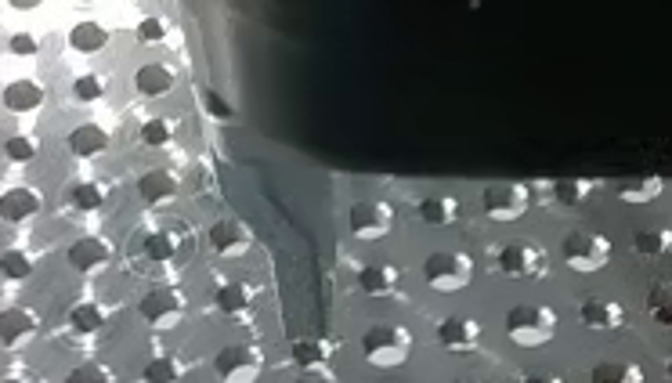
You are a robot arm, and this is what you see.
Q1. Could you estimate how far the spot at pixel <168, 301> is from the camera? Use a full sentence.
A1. The distance from the camera to the spot at pixel <168, 301> is 0.221 meters.

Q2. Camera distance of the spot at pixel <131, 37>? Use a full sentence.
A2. Measured from the camera, the spot at pixel <131, 37> is 0.257 meters away.

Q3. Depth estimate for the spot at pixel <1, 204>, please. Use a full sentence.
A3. The spot at pixel <1, 204> lies at roughly 0.237 meters from the camera.

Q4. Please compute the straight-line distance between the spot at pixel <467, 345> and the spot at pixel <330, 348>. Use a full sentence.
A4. The segment joining the spot at pixel <467, 345> and the spot at pixel <330, 348> has a length of 0.027 meters.

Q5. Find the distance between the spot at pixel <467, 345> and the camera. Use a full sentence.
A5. Judging by eye, the spot at pixel <467, 345> is 0.209 meters from the camera.

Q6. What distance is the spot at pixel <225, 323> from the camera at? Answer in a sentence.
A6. The distance between the camera and the spot at pixel <225, 323> comes out to 0.217 meters.

